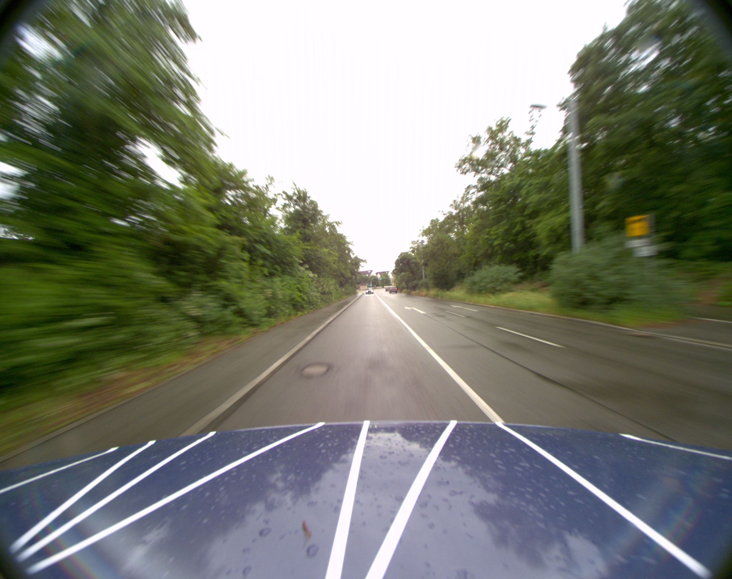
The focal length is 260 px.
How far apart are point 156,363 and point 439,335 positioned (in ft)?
22.4

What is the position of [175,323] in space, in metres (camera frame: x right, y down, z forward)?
(-4.60, 0.73, 6.17)

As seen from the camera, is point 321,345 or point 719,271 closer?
point 321,345

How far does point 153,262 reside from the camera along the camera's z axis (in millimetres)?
6968

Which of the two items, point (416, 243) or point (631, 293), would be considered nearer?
point (631, 293)

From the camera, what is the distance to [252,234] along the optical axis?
1254cm

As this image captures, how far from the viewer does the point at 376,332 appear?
30.8ft

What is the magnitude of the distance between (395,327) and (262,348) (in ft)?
14.9

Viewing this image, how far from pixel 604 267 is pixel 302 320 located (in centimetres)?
1213

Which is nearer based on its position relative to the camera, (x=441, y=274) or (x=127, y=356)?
(x=127, y=356)

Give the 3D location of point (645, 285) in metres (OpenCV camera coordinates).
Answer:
(8.06, -0.20, 7.46)

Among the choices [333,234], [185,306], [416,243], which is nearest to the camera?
[185,306]

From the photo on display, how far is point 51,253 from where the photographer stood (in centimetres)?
508

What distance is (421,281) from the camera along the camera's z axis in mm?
40138

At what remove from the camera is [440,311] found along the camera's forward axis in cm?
1348

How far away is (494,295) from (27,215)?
1895 cm

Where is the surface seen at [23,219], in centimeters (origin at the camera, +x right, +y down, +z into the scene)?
(-626, -133, 467)

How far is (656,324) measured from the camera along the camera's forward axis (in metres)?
7.17

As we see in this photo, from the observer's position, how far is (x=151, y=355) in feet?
16.8

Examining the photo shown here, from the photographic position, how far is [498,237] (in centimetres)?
2741

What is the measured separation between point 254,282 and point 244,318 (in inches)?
104

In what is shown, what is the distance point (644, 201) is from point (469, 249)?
27.7 m

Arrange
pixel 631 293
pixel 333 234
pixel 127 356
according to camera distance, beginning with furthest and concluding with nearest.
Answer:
pixel 333 234 → pixel 631 293 → pixel 127 356
